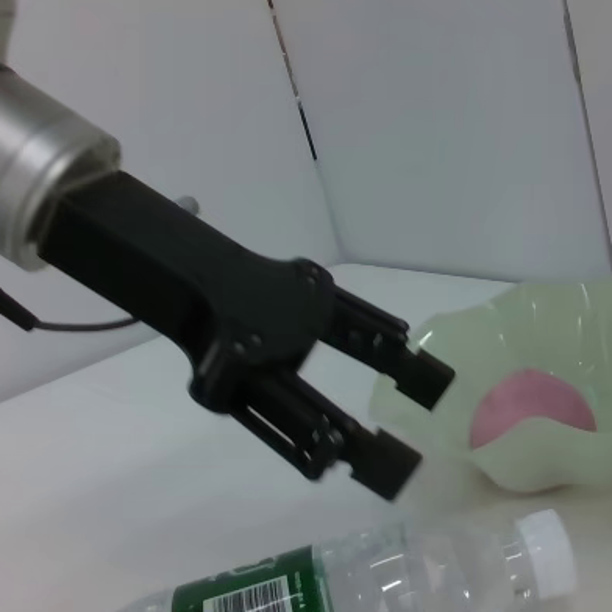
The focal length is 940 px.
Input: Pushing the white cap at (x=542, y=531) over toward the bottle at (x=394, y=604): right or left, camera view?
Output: left
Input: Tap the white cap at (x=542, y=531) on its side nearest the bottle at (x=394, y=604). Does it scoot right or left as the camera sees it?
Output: right
